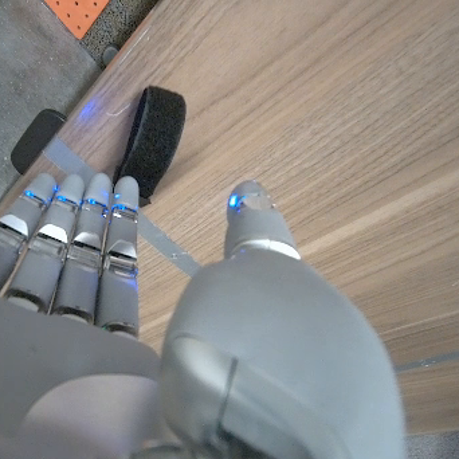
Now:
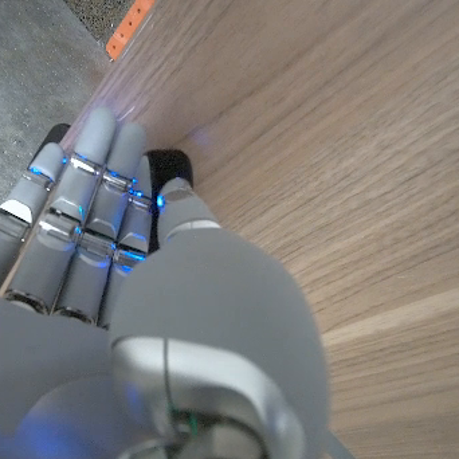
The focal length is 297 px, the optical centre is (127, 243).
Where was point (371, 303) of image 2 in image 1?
[300, 238]
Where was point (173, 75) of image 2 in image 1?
[165, 79]
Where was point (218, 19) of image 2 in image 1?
[203, 37]
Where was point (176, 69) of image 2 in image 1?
[167, 74]
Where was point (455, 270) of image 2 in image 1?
[351, 211]
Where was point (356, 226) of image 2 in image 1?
[293, 187]
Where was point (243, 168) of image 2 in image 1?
[218, 151]
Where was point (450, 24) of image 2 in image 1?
[357, 53]
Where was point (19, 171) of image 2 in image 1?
out of view
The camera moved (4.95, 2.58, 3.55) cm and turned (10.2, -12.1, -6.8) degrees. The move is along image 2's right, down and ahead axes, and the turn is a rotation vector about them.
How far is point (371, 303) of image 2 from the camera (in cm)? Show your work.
In image 1: (300, 238)
Lens distortion: small
With the camera's turn undone = (300, 238) rotated by (-10.2, 12.1, 6.8) degrees = (398, 324)
Shift in x = 398 − 371 = 27 px
Pixels from centre = 398 − 127 = 271 px
Depth = (focal length × move right − pixels from centre × move ahead) ÷ shift = (297 × 4.95 − 271 × 3.55) ÷ 27 = (1470.15 − 962.05) ÷ 27 = 508.1 ÷ 27 = 18.8 cm
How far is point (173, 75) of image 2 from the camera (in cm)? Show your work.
In image 1: (165, 79)
Lens distortion: small, but non-square pixels can throw off triangulation
Depth by eye ≈ 15.8 cm
